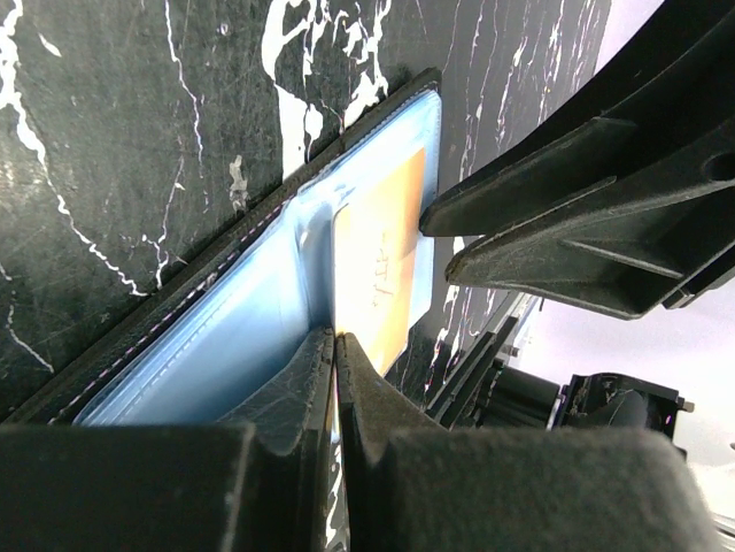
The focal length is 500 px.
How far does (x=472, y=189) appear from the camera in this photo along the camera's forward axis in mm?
170

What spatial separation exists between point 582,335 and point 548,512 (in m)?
0.719

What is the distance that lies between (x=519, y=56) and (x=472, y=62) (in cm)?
7.9

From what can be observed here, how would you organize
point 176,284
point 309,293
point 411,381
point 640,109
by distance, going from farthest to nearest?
point 411,381 > point 640,109 > point 309,293 > point 176,284

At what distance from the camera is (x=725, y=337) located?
603mm

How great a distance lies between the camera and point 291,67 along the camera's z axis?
0.108 metres

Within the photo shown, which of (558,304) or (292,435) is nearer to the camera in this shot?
(292,435)

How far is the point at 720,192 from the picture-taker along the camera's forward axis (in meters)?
0.160

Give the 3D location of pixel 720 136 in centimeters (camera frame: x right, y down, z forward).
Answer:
(9.9, -3.9, 14.3)

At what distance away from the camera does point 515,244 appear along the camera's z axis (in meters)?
0.155

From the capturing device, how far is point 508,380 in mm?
437

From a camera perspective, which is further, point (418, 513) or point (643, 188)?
point (643, 188)

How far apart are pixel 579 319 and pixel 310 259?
0.635m

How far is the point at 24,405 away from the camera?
7.4cm

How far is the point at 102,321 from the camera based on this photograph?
0.273 ft

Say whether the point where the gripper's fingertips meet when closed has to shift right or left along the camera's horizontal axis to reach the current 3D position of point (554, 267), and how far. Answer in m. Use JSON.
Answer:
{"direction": "right", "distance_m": 0.074}

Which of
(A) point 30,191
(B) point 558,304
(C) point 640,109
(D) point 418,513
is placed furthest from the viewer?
(B) point 558,304

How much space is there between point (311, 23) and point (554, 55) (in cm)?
28.7

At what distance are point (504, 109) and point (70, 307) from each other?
24.9 cm

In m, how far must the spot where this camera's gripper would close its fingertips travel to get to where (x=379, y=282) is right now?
0.025

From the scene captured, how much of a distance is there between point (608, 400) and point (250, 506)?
419 millimetres

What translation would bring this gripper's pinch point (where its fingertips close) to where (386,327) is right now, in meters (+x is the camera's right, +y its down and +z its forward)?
(0.017, -0.001, 0.028)

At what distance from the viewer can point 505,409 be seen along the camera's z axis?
1.391 feet

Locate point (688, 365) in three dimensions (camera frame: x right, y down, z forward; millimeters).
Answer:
(400, 111, 635)

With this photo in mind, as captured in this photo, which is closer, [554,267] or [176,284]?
[176,284]

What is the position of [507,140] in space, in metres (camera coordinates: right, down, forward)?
(0.081, -0.079, 0.295)

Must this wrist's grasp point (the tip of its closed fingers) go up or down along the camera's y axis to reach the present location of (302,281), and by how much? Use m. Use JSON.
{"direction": "up", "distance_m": 0.018}
